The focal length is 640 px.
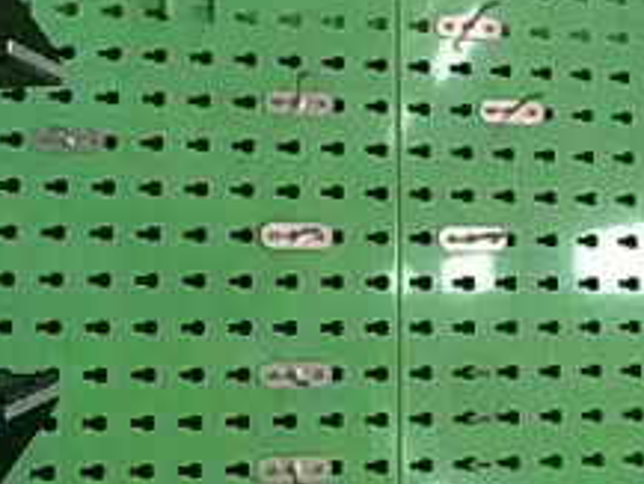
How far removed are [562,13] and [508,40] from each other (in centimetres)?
8.5

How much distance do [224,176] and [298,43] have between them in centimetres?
19.6

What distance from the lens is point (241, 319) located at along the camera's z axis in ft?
2.556

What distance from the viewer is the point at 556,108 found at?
32.76 inches

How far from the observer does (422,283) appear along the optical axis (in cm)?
82.0

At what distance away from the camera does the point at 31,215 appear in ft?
2.533

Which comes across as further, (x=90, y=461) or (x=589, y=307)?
(x=589, y=307)

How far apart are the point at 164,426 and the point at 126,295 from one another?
6.36 inches

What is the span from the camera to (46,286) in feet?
2.510

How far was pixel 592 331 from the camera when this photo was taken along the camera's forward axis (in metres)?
0.824

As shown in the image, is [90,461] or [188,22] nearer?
[90,461]

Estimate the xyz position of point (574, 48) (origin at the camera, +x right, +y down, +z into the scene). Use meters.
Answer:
(0.336, -0.257, 0.840)

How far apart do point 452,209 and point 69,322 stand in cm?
48.7

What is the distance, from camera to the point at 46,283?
0.786 m

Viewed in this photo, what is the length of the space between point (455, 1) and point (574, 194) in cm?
29.7

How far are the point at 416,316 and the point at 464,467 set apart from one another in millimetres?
202

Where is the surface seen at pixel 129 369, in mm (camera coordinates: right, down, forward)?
(-229, 151, 767)

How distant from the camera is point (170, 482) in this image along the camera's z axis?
2.500 feet

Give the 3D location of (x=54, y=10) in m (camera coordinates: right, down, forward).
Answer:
(-0.333, -0.289, 0.793)

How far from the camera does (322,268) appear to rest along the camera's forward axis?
2.601 feet
